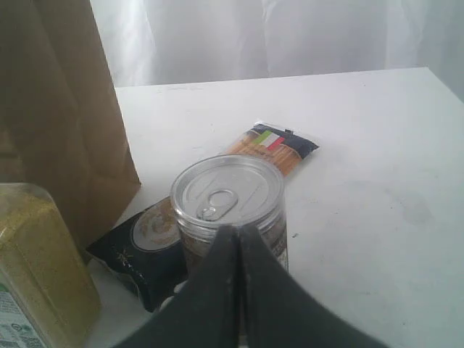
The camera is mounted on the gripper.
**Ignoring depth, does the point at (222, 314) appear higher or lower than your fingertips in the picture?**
lower

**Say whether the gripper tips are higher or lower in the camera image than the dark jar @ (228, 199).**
lower

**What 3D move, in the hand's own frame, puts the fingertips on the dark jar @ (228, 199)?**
0.1in left / 1.2in down / 4.1in forward

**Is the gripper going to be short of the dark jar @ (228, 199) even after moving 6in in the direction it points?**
no

